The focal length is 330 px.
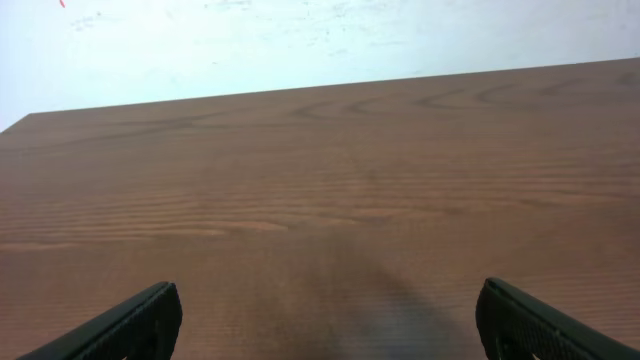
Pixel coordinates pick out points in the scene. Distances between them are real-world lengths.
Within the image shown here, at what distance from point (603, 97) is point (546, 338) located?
59.0 cm

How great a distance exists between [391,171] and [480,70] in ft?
1.24

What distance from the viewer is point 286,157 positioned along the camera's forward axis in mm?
426

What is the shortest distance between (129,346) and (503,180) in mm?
375

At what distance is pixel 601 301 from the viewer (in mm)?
240

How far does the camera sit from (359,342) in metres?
0.23

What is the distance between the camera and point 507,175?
362 millimetres

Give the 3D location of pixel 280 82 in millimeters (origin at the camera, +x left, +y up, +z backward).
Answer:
(81, 186, -617)

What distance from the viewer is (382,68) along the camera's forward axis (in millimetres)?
610

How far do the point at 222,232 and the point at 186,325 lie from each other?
3.86 inches

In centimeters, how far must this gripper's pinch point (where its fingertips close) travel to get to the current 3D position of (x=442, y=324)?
18.2

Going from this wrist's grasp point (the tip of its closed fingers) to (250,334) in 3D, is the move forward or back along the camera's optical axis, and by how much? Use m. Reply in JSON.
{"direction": "forward", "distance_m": 0.148}

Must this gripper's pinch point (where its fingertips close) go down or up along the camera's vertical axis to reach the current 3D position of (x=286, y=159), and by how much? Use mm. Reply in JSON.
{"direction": "up", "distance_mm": 61}

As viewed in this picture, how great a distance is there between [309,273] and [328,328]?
0.05 m

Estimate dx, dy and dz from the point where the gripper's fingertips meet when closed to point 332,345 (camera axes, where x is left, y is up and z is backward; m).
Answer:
(-0.008, -0.085, -0.137)

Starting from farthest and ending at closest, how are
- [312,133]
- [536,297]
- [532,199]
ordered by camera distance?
[312,133], [532,199], [536,297]

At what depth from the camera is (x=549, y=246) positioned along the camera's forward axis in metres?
0.28

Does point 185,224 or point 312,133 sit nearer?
point 185,224

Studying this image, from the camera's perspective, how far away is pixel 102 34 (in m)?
0.56

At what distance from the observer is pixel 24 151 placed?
504 mm

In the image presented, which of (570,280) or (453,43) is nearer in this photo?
(570,280)

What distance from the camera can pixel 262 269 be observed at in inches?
11.40

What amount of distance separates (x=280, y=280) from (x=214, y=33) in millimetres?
474

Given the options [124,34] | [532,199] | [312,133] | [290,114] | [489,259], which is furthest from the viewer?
[124,34]

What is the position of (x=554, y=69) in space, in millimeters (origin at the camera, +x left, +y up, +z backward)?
(-417, 200, -578)

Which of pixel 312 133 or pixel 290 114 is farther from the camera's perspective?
pixel 290 114

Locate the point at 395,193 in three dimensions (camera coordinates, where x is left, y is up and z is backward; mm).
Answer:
(-79, -14, -353)
